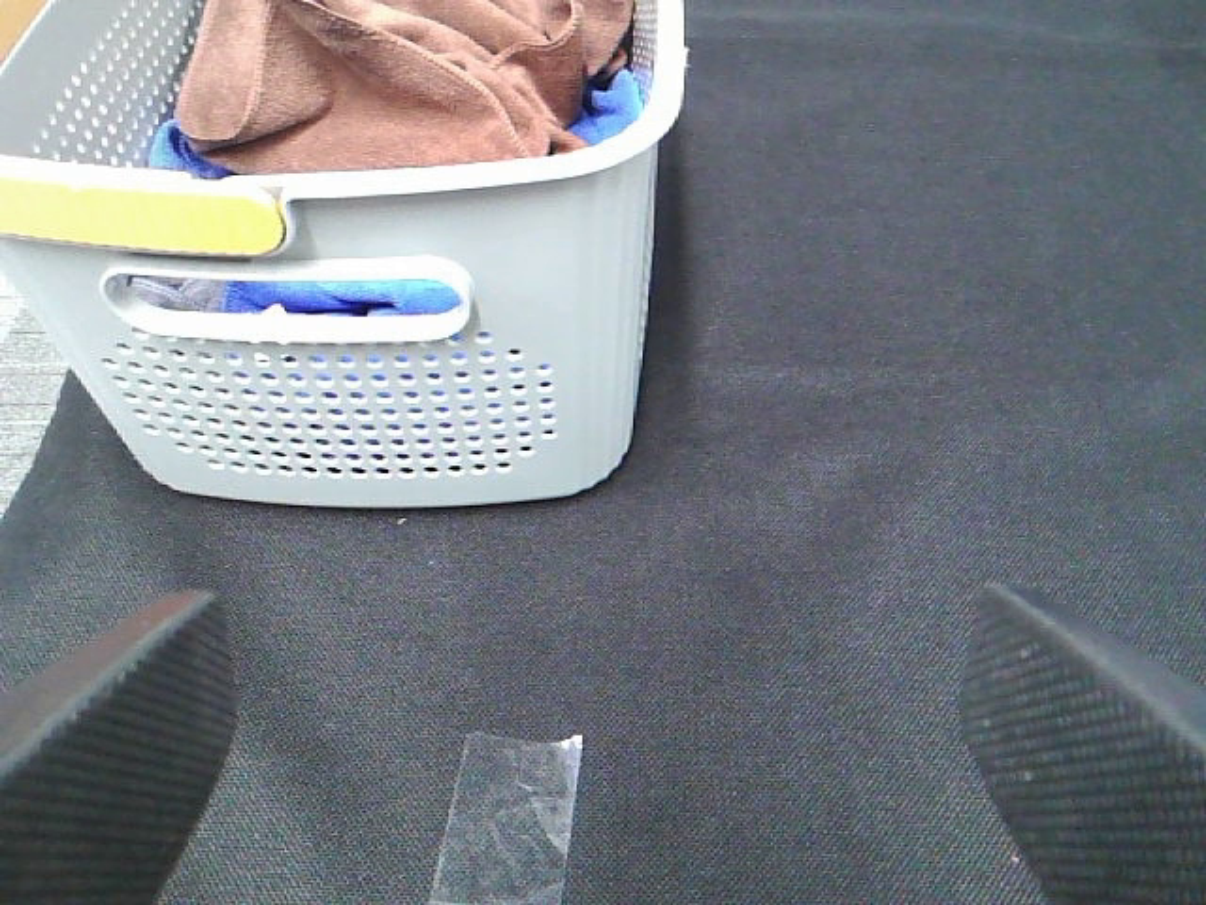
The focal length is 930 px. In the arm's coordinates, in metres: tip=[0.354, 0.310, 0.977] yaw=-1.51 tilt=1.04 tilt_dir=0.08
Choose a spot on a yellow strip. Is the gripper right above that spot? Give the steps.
Yellow strip: pixel (142, 212)
Going straight down, the gripper lands: below the image
Gap right in the image ≈ -0.136 m
Gap up in the image ≈ 0.171 m
Image right, in the arm's axes = (cos(yaw), sin(yaw)) = (cos(-1.51), sin(-1.51)) = (0.061, -0.998)
Image up, in the arm's axes = (-sin(yaw), cos(yaw)) = (0.998, 0.061)
Move = gap right × image right + gap up × image up = -0.136 × (0.061, -0.998) + 0.171 × (0.998, 0.061) = (0.162, 0.146) m
Target = tip + move = (0.354, 0.310) + (0.162, 0.146) = (0.516, 0.456) m
Length of the move = √(0.162² + 0.146²) = 0.218 m
Lined up (within 0.02 m)? 0.218 ≥ 0.02, so no
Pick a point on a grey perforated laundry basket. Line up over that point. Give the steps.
Grey perforated laundry basket: pixel (379, 396)
Going straight down, the gripper lands: below the image
Gap right in the image ≈ -0.085 m
Gap up in the image ≈ 0.177 m
Image right, in the arm's axes = (cos(yaw), sin(yaw)) = (cos(-1.51), sin(-1.51)) = (0.061, -0.998)
Image up, in the arm's axes = (-sin(yaw), cos(yaw)) = (0.998, 0.061)
Move = gap right × image right + gap up × image up = -0.085 × (0.061, -0.998) + 0.177 × (0.998, 0.061) = (0.171, 0.096) m
Target = tip + move = (0.354, 0.310) + (0.171, 0.096) = (0.525, 0.406) m
Length of the move = √(0.171² + 0.096²) = 0.196 m
Lined up before moving (within 0.02 m)? 0.196 ≥ 0.02, so no
